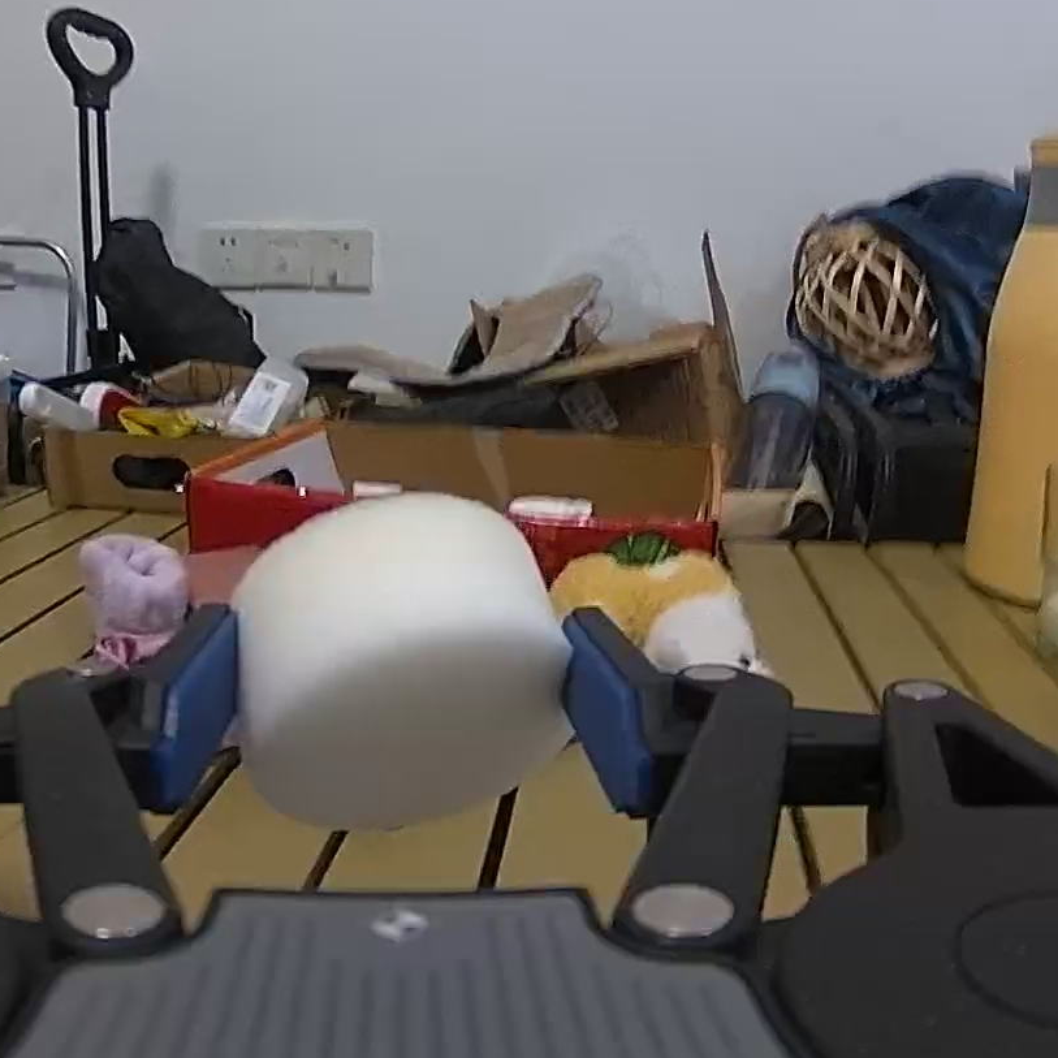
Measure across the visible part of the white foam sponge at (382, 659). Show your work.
True size ≈ 4.3 cm
Opposite edges: (239, 664), (571, 654)
Size in pixels = √((571 − 239)² + (664 − 654)²) = 332 px
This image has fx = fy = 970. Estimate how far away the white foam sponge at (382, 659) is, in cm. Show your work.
Depth = focal length × true size ÷ size in pixels = 970 × 4.3 ÷ 332 = 12.6 cm
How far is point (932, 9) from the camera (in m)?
1.11
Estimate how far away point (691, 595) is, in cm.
45.5
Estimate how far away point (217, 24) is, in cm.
133.1
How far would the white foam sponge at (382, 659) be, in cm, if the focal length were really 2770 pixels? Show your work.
Depth = focal length × true size ÷ size in pixels = 2770 × 4.3 ÷ 332 = 35.9 cm
